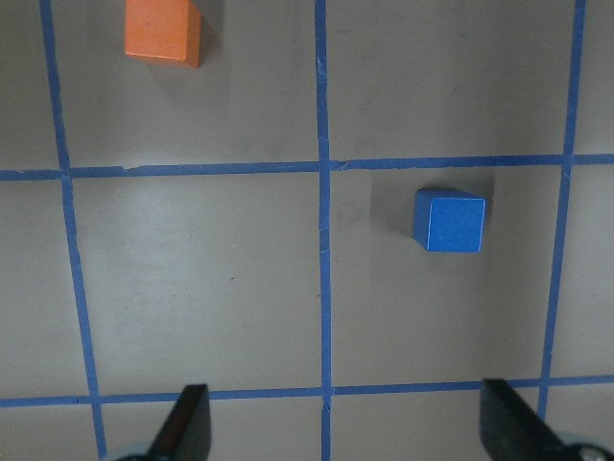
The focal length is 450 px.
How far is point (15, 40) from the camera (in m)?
0.394
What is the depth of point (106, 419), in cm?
47.5
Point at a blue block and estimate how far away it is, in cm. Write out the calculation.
Location: (448, 216)
Endpoints: (413, 219), (482, 222)
Size in pixels = sqrt((482 - 413)^2 + (222 - 219)^2) = 69 px
Real size: about 6.3 cm
Distance = focal length * real size / size in pixels = 450 * 6.3 / 69 = 41.1 cm
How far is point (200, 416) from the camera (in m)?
0.135
